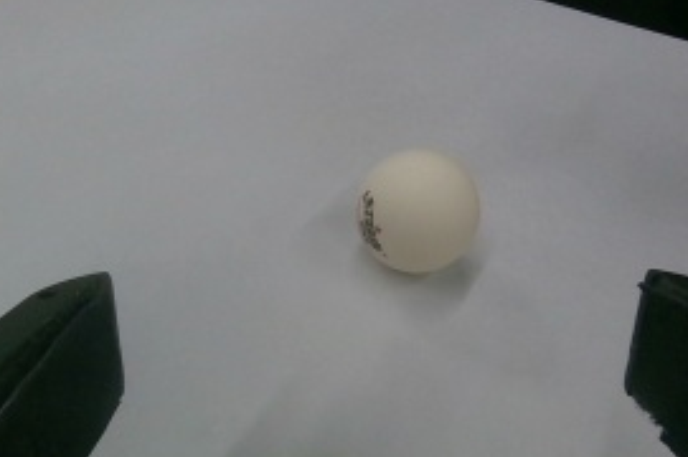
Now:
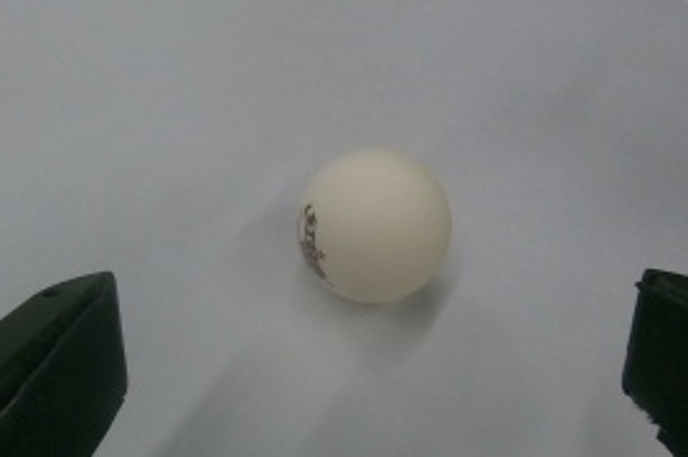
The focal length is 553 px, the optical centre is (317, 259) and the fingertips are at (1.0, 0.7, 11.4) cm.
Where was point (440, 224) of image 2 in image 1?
[472, 209]
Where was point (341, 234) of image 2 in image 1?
[394, 214]
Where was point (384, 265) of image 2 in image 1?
[428, 236]
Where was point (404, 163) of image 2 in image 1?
[445, 161]
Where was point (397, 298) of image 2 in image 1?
[438, 268]
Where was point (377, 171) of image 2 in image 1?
[423, 165]
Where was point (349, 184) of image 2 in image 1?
[400, 174]
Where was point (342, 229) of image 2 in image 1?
[395, 210]
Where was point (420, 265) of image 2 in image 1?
[456, 240]
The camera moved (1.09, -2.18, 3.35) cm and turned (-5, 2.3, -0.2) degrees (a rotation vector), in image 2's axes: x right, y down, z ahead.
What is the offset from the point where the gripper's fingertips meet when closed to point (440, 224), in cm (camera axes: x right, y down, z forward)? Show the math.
In image 1: (472, 209)
Lens distortion: small
Without the rotation = (472, 209) rotated by (5, -2.3, 0.2) degrees = (450, 161)
Disparity in y = 161 - 224 = -63 px
Pixels from centre = 161 - 259 = -98 px
Depth = (focal length * move down - pixels from centre * move ahead) / disparity = (553 * (-2.18) - (-98) * 3.35) / (-63) = (-1205.54 - (-328.3)) / (-63) = -877.24 / (-63) = 13.9 cm
Right of the camera = (x - centre x) * depth / focal length = (440 - 317) * 13.9 / 553 = 3.1 cm
Down from the camera = (y - centre y) * depth / focal length = (224 - 259) * 13.9 / 553 = -0.9 cm
From the fingertips = (right, down, depth) - fingertips = (3.1, -0.9, 13.9) - (1.0, 0.7, 11.4) = (2.1, -1.6, 2.5) cm
Would closing now pinch that exact spot? no
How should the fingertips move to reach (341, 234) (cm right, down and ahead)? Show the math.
In image 1: (394, 214)
Lens distortion: small
Without the rotation = (394, 214) rotated by (5, -2.3, 0.2) degrees = (372, 166)
Disparity in y = 166 - 234 = -68 px
Pixels from centre = 166 - 259 = -93 px
Depth = (focal length * move down - pixels from centre * move ahead) / disparity = (553 * (-2.18) - (-93) * 3.35) / (-68) = (-1205.54 - (-311.55)) / (-68) = -893.99 / (-68) = 13.1 cm
Right of the camera = (x - centre x) * depth / focal length = (341 - 317) * 13.1 / 553 = 0.6 cm
Down from the camera = (y - centre y) * depth / focal length = (234 - 259) * 13.1 / 553 = -0.6 cm
From the fingertips = (right, down, depth) - fingertips = (0.6, -0.6, 13.1) - (1.0, 0.7, 11.4) = (-0.4, -1.3, 1.7) cm
Would closing now pinch that exact spot? no
